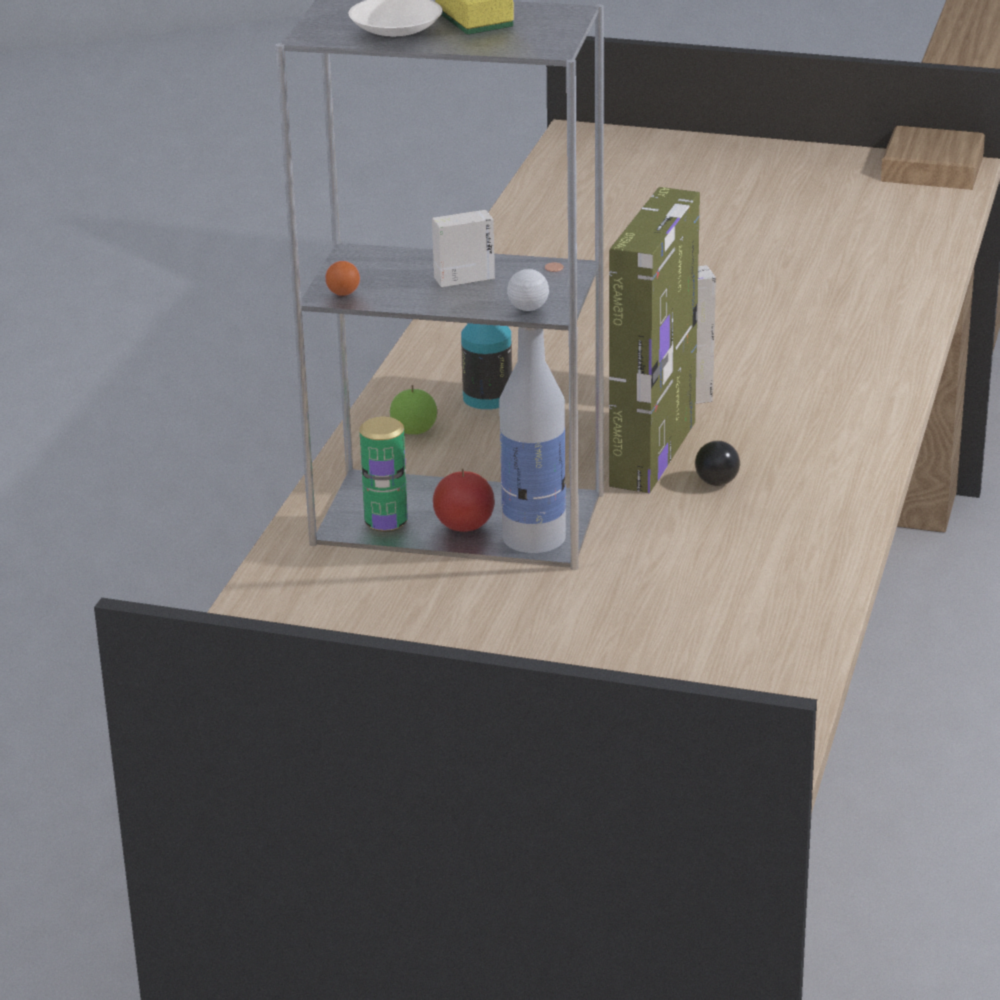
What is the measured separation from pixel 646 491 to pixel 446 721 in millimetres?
654

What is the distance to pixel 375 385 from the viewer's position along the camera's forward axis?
345.5cm

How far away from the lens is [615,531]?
3.113 m

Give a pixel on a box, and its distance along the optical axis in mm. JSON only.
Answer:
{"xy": [463, 248], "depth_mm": 2958}

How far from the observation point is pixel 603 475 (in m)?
3.175

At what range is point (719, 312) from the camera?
3.625 metres

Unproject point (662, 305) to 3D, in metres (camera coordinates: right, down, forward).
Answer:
(0.196, -0.235, 3.102)

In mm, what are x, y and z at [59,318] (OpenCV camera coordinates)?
(-869, -358, 5066)

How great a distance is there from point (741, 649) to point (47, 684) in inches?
57.13

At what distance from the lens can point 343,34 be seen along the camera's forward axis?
2.807 metres

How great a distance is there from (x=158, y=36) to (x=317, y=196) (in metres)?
1.119

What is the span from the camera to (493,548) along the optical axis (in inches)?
120.95

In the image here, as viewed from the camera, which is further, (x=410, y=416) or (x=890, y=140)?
(x=890, y=140)

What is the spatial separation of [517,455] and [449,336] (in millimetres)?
611

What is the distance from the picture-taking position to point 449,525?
308.5 cm

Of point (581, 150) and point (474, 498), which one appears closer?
point (474, 498)

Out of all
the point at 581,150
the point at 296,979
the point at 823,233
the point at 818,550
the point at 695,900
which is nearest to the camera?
the point at 695,900

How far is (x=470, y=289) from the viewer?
296.8 centimetres
